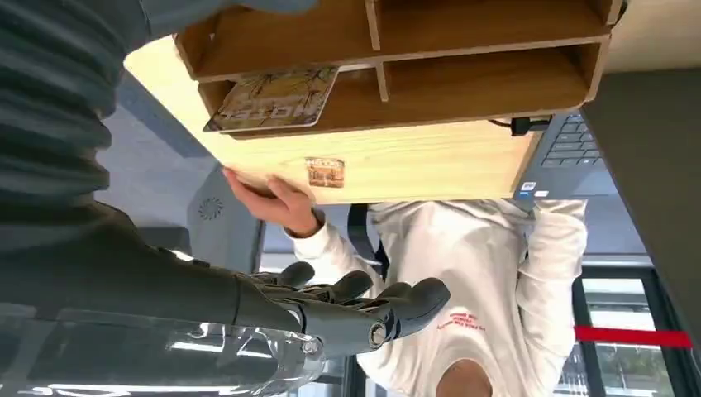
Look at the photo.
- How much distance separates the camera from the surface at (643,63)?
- 28.5 cm
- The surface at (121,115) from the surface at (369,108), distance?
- 197.2 cm
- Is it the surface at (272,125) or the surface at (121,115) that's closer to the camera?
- the surface at (272,125)
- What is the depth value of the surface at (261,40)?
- 19.1 cm
